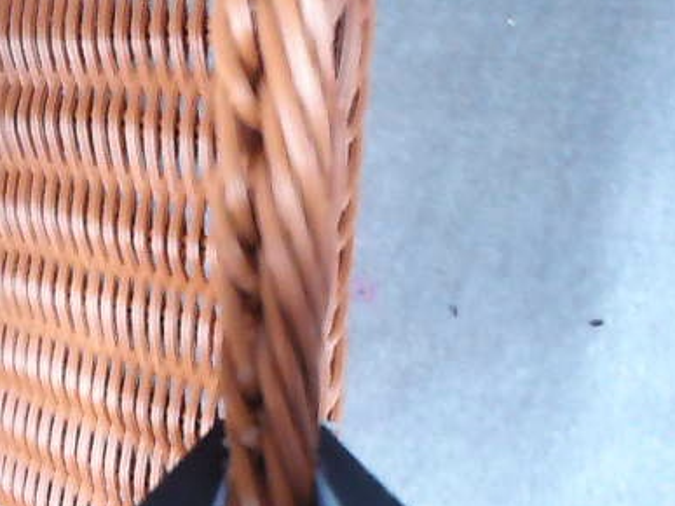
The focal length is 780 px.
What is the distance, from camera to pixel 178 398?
189 millimetres

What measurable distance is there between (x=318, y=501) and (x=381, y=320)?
22.7 centimetres

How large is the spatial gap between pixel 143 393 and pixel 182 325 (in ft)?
0.077

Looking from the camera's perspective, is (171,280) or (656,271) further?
(656,271)

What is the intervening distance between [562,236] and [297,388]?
23.2cm

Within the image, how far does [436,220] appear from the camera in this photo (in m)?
0.322

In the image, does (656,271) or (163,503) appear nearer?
(163,503)

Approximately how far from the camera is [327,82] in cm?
10.0

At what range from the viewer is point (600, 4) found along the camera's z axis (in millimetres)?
314

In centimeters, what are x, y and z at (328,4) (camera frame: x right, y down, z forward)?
(-0.1, -3.0, 9.8)

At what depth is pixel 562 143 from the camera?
31.7 cm

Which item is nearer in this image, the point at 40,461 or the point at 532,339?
the point at 40,461

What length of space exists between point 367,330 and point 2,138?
165mm

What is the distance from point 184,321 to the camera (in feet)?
0.609

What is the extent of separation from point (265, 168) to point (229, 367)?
0.028 m

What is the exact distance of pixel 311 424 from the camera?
0.109m

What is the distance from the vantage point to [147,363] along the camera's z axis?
0.194 meters

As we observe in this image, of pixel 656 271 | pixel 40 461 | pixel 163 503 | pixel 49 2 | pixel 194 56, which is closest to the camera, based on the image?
pixel 163 503

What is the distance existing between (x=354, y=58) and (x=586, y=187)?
0.730 ft

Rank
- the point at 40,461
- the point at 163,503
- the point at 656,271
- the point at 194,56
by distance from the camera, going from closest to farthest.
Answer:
the point at 163,503 → the point at 194,56 → the point at 40,461 → the point at 656,271

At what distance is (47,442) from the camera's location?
21.9 centimetres

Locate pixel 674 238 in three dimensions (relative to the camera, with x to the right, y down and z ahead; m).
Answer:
(0.128, -0.005, 0.314)

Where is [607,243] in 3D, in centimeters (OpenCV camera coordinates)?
(10.5, -0.3, 31.6)
